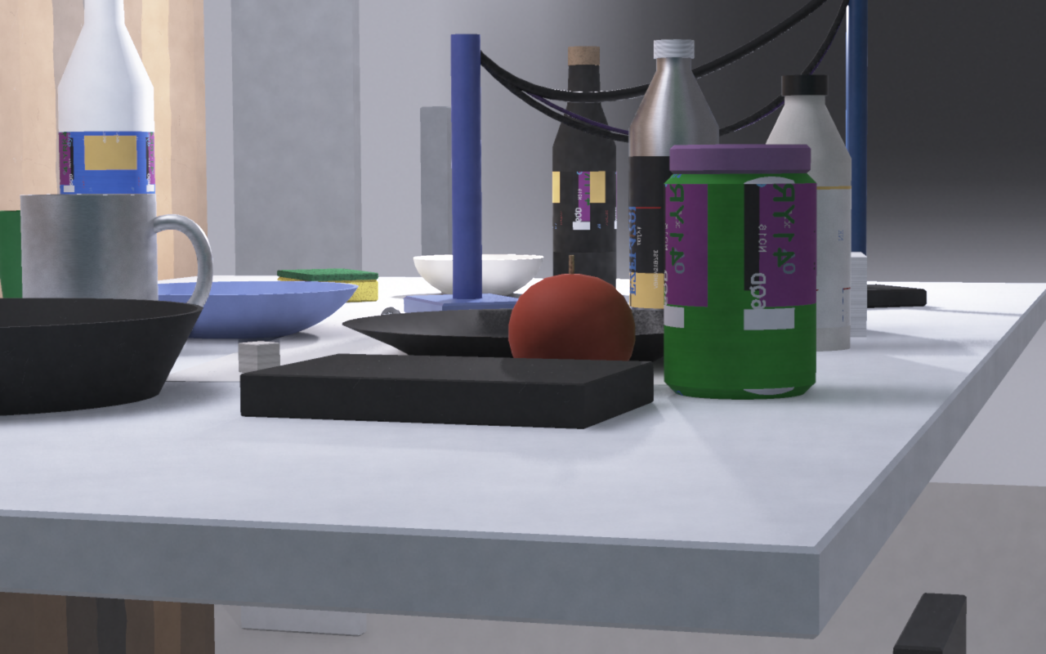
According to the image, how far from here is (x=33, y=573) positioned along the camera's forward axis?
743 millimetres

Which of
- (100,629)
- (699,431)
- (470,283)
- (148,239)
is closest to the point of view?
(699,431)

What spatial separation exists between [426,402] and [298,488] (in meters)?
0.202

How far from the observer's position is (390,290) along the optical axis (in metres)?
2.063

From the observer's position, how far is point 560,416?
3.174ft

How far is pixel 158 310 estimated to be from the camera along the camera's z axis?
119.5cm

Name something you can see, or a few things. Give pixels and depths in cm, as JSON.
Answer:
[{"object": "jar", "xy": [739, 271], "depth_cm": 106.8}, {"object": "box", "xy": [449, 390], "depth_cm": 98.4}]

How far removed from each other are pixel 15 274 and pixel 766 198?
2.150 feet

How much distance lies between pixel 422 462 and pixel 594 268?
1111 millimetres

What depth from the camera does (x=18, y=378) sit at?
1024mm

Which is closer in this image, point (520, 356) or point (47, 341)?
point (47, 341)

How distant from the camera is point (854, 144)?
1.784m

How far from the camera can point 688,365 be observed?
1084 mm

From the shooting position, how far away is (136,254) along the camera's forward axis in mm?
1334

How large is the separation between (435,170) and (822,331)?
3.394 metres

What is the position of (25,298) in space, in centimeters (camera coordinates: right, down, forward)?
(-29.1, -1.6, 123.4)

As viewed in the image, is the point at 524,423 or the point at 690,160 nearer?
the point at 524,423

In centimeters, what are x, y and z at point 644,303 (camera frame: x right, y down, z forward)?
(8.9, -1.7, 155.6)
